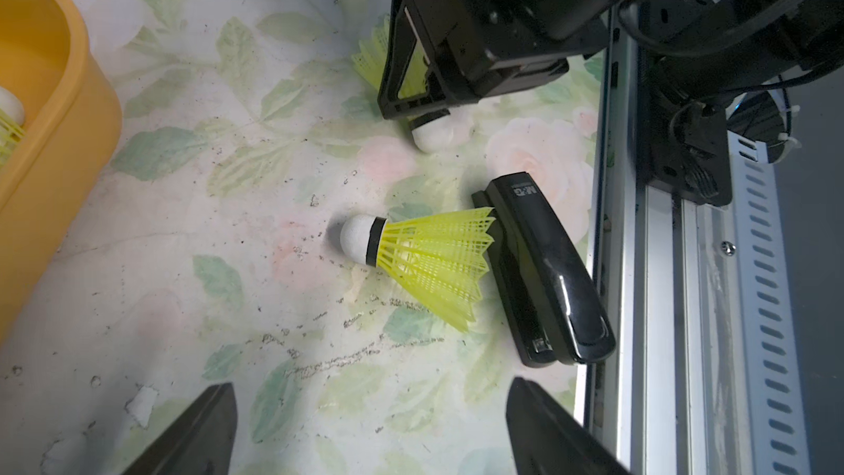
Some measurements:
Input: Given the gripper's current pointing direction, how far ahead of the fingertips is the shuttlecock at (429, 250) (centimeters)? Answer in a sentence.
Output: The forward offset of the shuttlecock at (429, 250) from the gripper's fingertips along the gripper's axis is 8.6 cm.
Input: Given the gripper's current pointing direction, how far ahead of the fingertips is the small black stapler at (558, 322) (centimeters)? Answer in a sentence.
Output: The forward offset of the small black stapler at (558, 322) from the gripper's fingertips along the gripper's axis is 6.8 cm.
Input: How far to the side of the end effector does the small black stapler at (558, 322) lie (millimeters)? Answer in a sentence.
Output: To be in line with the small black stapler at (558, 322), the fingertips should slide 95 mm to the right.
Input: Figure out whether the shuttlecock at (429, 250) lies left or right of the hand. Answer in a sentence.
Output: To center on the shuttlecock at (429, 250), the arm must translate right.
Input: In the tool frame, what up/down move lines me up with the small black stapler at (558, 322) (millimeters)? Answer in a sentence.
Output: The up/down offset of the small black stapler at (558, 322) from the tool axis, in the gripper frame, is 49 mm down.
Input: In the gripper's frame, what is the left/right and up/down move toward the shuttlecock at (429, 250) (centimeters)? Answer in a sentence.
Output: Aligning the claw with the shuttlecock at (429, 250) in the tool frame takes 3.0 cm to the right and 2.1 cm down.
